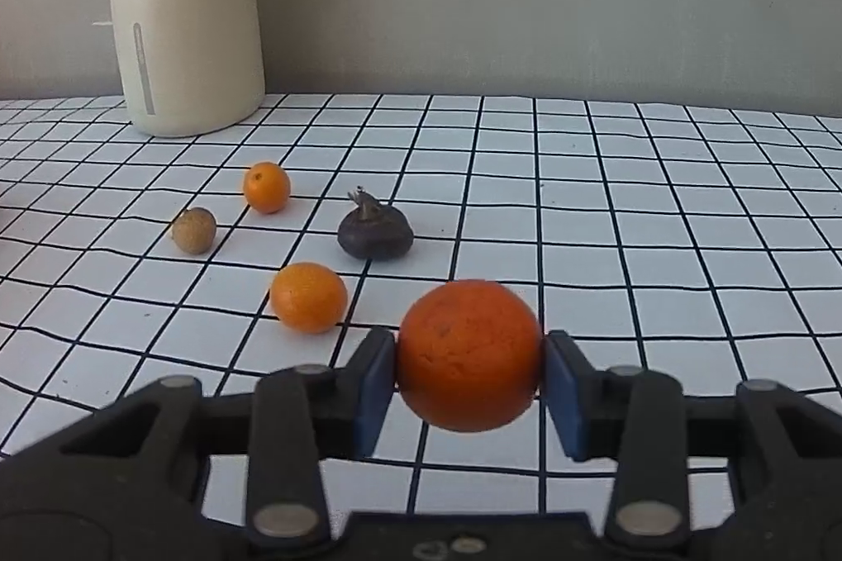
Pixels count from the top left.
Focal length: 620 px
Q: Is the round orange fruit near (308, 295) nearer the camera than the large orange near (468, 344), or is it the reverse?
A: The large orange is nearer.
